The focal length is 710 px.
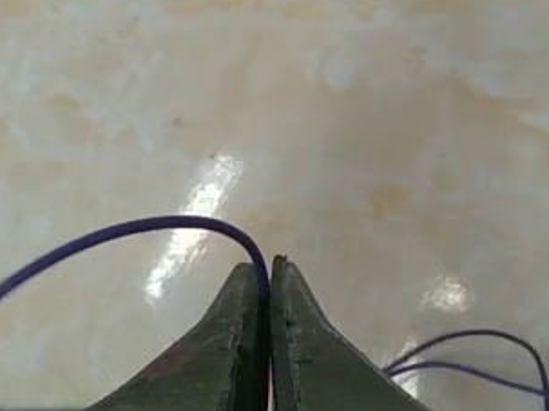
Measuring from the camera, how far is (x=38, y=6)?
0.34 meters

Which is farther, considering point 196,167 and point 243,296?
point 196,167

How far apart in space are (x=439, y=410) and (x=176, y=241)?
4.72 inches

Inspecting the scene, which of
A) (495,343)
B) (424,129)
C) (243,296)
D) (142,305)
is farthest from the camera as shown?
(142,305)

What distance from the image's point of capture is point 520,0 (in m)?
0.26

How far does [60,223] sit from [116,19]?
9.5 centimetres

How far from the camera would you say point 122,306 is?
29.3 centimetres

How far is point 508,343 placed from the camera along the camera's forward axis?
0.786ft

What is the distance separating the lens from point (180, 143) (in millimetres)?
297

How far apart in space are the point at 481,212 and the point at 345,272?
5.3cm

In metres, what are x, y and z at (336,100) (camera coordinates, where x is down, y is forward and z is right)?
(-0.041, 0.277, 0.024)

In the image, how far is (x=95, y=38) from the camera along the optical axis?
322 millimetres

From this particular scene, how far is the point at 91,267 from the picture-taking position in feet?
0.99

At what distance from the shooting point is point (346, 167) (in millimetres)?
270

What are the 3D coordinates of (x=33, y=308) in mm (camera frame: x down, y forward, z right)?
(44, 307, -103)

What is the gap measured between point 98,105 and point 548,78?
187 mm

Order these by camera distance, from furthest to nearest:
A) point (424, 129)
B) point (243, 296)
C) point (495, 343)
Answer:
point (424, 129)
point (495, 343)
point (243, 296)

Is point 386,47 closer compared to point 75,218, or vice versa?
point 386,47

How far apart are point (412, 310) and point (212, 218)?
0.284 ft

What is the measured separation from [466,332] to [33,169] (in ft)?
0.65

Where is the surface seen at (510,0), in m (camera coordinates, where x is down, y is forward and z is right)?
(-0.076, 0.260, 0.088)

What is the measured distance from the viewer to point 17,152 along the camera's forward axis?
0.33m

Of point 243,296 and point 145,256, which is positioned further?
point 145,256
